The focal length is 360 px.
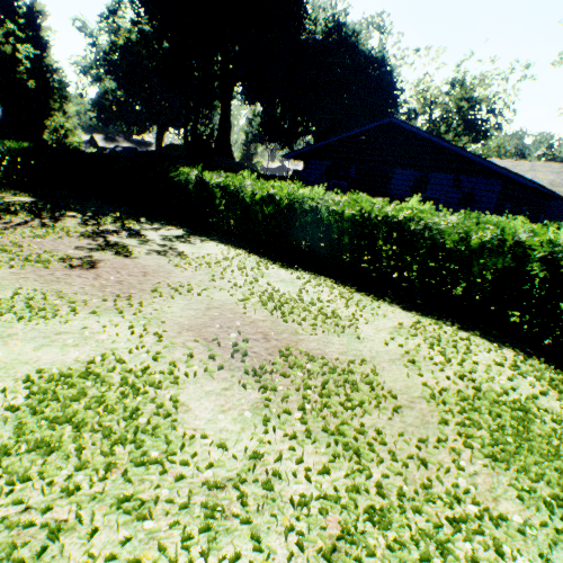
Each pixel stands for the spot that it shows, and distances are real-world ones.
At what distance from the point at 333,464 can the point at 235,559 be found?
1.34 metres

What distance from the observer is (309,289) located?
9076mm

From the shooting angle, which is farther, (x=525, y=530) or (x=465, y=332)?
(x=465, y=332)

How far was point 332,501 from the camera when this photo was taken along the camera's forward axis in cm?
316

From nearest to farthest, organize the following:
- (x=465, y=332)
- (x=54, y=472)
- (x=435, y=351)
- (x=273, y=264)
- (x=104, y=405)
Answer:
1. (x=54, y=472)
2. (x=104, y=405)
3. (x=435, y=351)
4. (x=465, y=332)
5. (x=273, y=264)

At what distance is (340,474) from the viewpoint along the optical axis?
3.53m

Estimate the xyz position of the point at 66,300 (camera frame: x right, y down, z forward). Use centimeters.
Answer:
(-410, 36, 686)

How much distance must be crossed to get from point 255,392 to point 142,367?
4.97 feet

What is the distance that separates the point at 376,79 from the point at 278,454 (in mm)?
56869

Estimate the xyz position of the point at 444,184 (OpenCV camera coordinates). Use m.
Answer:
(7.18, -4.29, 15.96)

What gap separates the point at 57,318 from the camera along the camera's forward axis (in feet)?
20.3

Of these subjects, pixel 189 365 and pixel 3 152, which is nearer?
pixel 189 365

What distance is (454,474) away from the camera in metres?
3.68

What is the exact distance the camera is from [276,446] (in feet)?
12.4

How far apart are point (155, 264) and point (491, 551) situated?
8.61m

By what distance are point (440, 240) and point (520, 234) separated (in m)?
1.75

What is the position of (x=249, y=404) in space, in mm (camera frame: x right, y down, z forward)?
(-390, 1497, 4364)

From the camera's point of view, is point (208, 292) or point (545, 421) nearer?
point (545, 421)

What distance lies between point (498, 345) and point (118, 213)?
14619mm

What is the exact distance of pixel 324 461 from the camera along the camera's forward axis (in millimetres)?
3669

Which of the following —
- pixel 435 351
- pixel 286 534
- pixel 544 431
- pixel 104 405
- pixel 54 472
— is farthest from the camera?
pixel 435 351

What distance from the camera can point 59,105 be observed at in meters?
58.4

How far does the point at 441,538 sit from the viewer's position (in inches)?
118
